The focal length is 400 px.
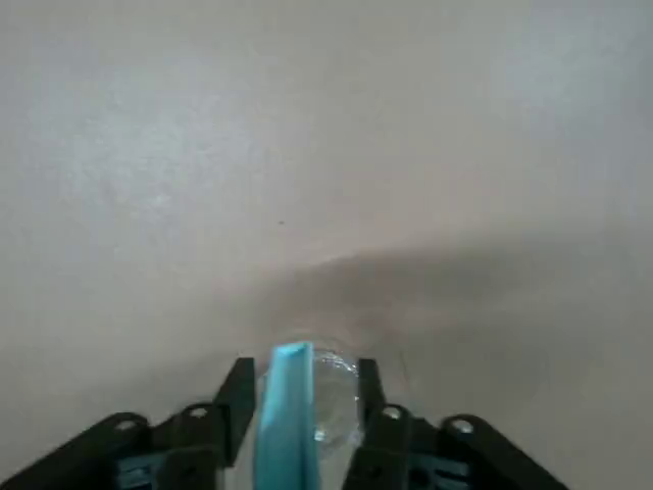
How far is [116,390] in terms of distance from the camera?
26.0cm

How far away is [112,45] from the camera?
236mm

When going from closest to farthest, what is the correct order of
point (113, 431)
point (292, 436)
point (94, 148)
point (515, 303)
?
point (113, 431)
point (292, 436)
point (94, 148)
point (515, 303)

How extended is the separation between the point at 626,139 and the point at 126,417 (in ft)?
1.03

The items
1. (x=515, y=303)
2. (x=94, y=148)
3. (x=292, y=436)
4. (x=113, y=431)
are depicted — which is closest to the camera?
(x=113, y=431)

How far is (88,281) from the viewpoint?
0.824 feet

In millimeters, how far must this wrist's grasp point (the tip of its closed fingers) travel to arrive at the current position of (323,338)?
107

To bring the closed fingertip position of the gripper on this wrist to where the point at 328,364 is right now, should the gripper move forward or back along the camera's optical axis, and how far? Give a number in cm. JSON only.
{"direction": "forward", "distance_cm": 10.7}

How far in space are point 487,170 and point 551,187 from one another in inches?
1.77

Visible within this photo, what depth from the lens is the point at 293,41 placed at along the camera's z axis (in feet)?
0.79

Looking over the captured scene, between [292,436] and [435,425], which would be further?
[435,425]

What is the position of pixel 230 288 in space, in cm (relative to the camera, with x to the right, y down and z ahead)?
(-6.3, 2.4, 25.6)

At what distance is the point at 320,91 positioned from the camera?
24.4 centimetres

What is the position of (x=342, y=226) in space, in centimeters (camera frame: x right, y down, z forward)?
(0.9, -1.6, 25.4)

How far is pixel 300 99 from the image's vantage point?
0.801ft

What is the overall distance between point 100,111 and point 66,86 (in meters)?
0.02

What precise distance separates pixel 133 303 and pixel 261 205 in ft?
0.34

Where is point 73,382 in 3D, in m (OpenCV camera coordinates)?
(-0.167, 0.087, 0.258)

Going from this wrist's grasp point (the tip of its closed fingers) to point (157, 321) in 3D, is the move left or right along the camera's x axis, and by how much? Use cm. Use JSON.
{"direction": "left", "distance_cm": 10.2}

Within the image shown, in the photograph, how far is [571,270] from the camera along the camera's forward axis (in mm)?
265

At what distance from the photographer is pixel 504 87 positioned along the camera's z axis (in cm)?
24.9

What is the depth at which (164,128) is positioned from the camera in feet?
0.80

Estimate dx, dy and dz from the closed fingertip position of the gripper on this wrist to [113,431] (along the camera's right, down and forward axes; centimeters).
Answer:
(-4.5, -0.5, -5.8)

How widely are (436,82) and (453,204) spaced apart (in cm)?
7.8

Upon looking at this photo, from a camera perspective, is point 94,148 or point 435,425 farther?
point 435,425

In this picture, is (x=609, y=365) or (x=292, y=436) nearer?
(x=292, y=436)

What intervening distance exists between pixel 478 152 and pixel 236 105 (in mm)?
155
